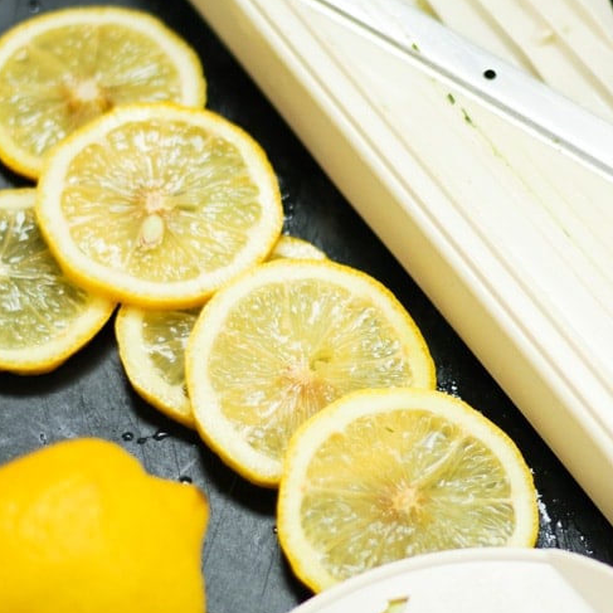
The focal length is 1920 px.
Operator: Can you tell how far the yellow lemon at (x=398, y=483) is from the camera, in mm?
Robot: 392 mm
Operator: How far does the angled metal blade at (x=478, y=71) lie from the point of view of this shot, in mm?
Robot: 427 mm
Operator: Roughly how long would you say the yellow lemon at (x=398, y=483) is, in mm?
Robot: 51 mm
